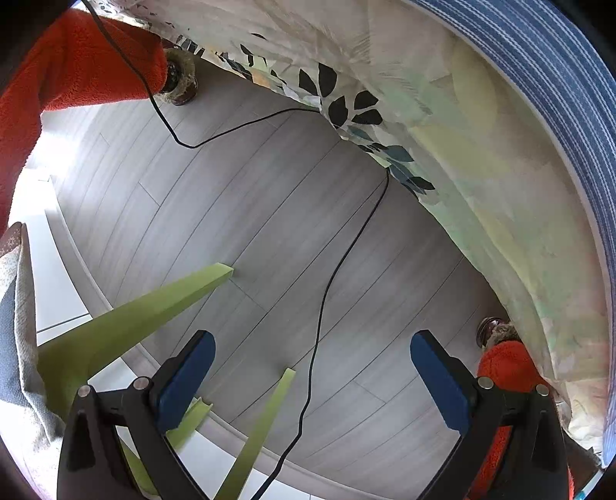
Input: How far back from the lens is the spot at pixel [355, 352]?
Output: That's 53.3 centimetres.
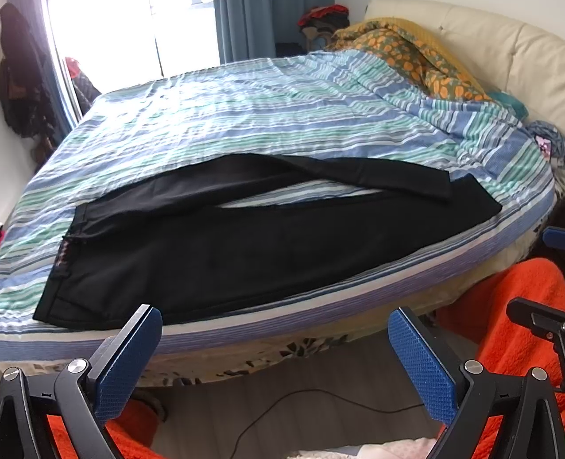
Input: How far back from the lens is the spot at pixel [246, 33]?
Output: That's 196.1 centimetres.
